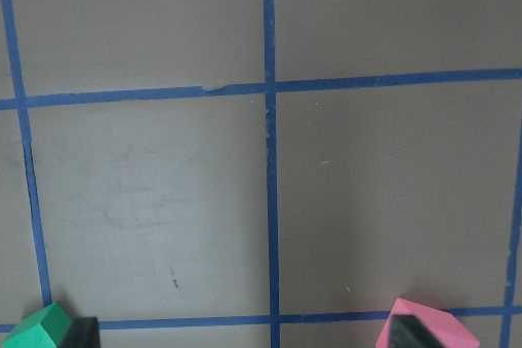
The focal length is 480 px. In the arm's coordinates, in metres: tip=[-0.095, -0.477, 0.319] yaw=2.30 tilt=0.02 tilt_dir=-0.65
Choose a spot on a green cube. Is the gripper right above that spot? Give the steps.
Green cube: at (31, 343)
Where the gripper would land: (234, 179)
Gap right in the image ≈ -0.196 m
Gap up in the image ≈ -0.148 m
Image right, in the arm's axes = (cos(yaw), sin(yaw)) = (cos(2.30), sin(2.30)) = (-0.666, 0.746)
Image up, in the arm's axes = (-sin(yaw), cos(yaw)) = (-0.746, -0.666)
Move = gap right · image right + gap up · image up = -0.196 · (-0.666, 0.746) + (-0.148) · (-0.746, -0.666) = (0.241, -0.048) m
Goal = tip + move = (-0.095, -0.477) + (0.241, -0.048) = (0.146, -0.525) m
Length of the move = √(0.241² + (-0.048)²) = 0.246 m
Lined up (within 0.02 m)? 0.246 ≥ 0.02, so no
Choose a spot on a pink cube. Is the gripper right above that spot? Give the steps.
Pink cube: at (441, 322)
Where the gripper would land: (234, 179)
Gap right in the image ≈ 0.196 m
Gap up in the image ≈ -0.136 m
Image right, in the arm's axes = (cos(yaw), sin(yaw)) = (cos(2.30), sin(2.30)) = (-0.666, 0.746)
Image up, in the arm's axes = (-sin(yaw), cos(yaw)) = (-0.746, -0.666)
Move = gap right · image right + gap up · image up = 0.196 · (-0.666, 0.746) + (-0.136) · (-0.746, -0.666) = (-0.029, 0.237) m
Goal = tip + move = (-0.095, -0.477) + (-0.029, 0.237) = (-0.124, -0.240) m
Length of the move = √((-0.029)² + 0.237²) = 0.239 m
Lined up (within 0.02 m)? 0.239 ≥ 0.02, so no
